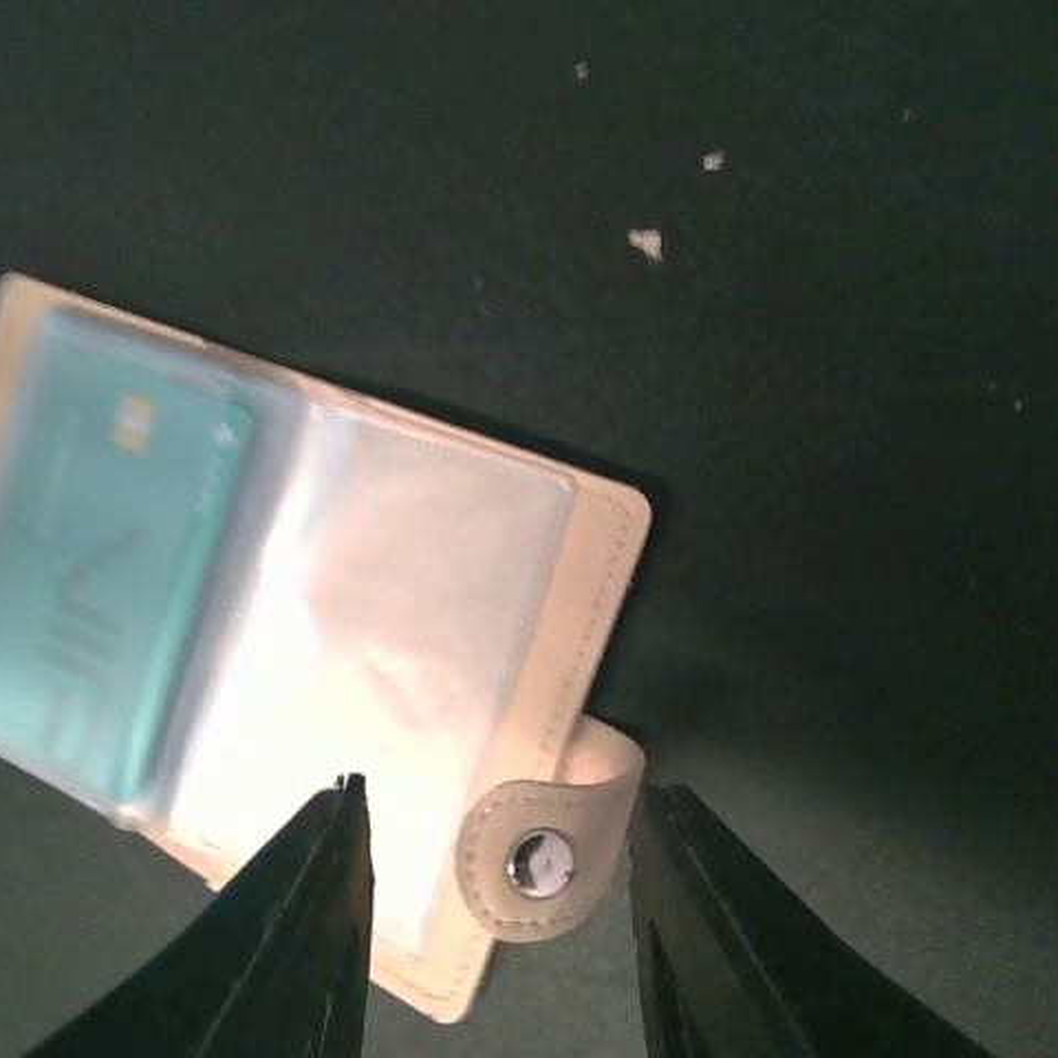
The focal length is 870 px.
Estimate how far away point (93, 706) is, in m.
0.181
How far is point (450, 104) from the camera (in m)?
0.170
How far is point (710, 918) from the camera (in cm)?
6.8
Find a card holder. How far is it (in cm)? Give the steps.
Position in the image: (217, 583)
Endpoints: (203, 875), (368, 398)
Span in pixels = sqrt((368 - 203)^2 + (875 - 398)^2) = 505 px
Physical span ≈ 10.4 cm
Distance = focal length * physical span / span in pixels = 870 * 10.4 / 505 = 17.9 cm
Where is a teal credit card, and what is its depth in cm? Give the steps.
Position in the image: (111, 494)
Endpoints: (28, 769), (155, 342)
Span in pixels = sqrt((155 - 28)^2 + (769 - 342)^2) = 445 px
Physical span ≈ 9.6 cm
Distance = focal length * physical span / span in pixels = 870 * 9.6 / 445 = 18.8 cm
